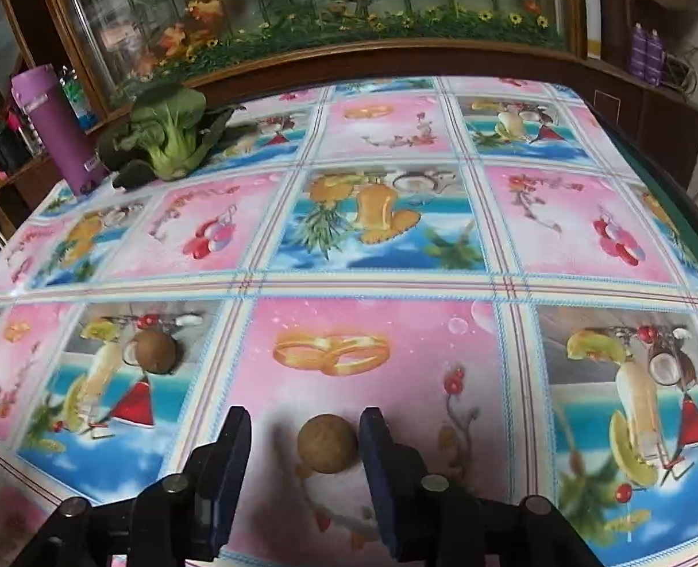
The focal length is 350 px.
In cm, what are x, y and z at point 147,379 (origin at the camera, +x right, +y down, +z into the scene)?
(-10.5, 4.9, 15.9)

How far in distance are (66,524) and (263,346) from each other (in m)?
0.13

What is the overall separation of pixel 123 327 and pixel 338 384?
5.66 inches

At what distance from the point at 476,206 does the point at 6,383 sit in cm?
37.5

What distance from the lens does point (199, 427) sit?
138mm

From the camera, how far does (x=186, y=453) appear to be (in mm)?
129

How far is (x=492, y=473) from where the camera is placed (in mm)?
112

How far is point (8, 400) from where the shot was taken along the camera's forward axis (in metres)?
0.16

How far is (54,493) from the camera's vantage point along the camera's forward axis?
0.364 ft

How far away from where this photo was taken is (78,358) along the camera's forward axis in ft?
0.58

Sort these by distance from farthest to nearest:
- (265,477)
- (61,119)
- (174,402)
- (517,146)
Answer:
(61,119) → (517,146) → (174,402) → (265,477)

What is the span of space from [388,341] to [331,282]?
1.91 inches

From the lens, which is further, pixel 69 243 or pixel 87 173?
pixel 87 173

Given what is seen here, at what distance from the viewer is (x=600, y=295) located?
16.2 cm

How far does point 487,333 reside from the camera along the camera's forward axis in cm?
15.6

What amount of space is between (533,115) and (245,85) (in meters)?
1.01

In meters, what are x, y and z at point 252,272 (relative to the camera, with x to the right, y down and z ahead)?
(-0.057, -0.007, 0.204)

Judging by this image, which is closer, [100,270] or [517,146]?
[100,270]

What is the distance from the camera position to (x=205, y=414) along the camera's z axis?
0.14 metres

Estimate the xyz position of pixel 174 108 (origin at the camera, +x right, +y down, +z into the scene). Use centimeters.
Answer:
(-16.9, -18.5, 29.7)

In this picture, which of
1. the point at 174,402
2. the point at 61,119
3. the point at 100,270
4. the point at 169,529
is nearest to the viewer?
the point at 169,529

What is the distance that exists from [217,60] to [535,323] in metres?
1.29

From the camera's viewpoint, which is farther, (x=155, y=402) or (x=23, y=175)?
(x=23, y=175)
